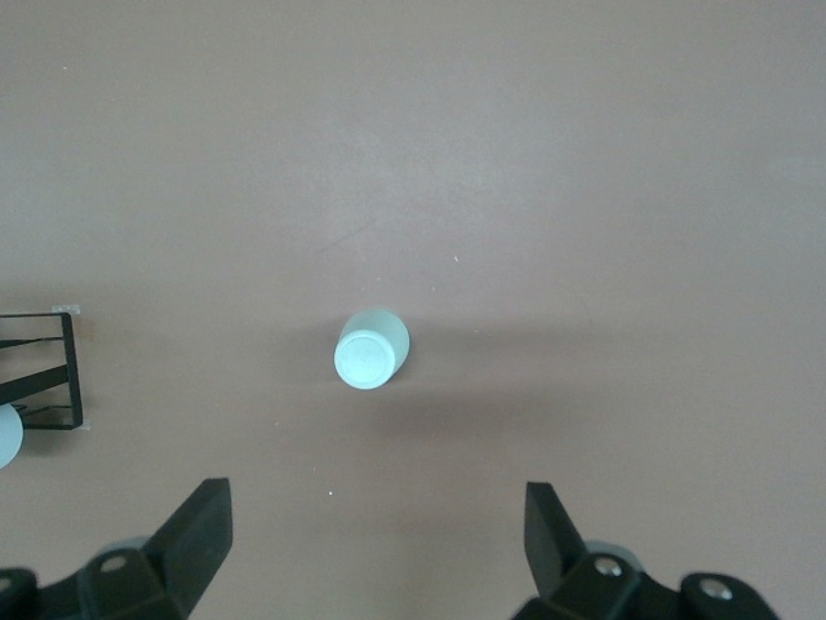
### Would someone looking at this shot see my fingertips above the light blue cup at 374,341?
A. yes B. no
B. no

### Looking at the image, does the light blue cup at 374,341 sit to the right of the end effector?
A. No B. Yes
A. No

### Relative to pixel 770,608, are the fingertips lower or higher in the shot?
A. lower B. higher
B. higher

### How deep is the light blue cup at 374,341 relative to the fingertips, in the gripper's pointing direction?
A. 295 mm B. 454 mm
A. 295 mm

